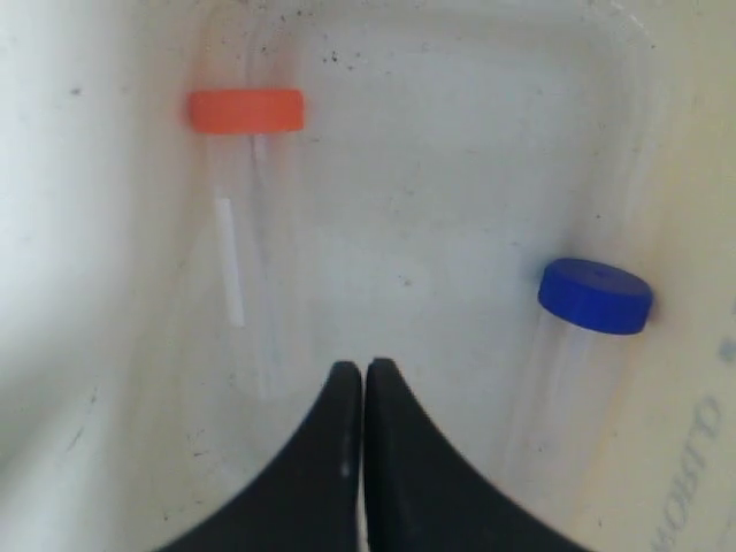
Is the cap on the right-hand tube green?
No, the cap on the right-hand tube is blue.
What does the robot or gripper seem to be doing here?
It seems to be reaching into a white container to pick up a capped tube.
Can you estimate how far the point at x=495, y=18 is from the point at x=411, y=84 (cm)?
around 3.4 cm
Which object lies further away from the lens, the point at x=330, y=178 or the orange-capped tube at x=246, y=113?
the point at x=330, y=178
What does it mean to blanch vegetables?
Boil them briefly, then cool them quickly
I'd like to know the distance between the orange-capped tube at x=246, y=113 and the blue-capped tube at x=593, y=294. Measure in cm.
around 12.1 cm
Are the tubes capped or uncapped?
Capped
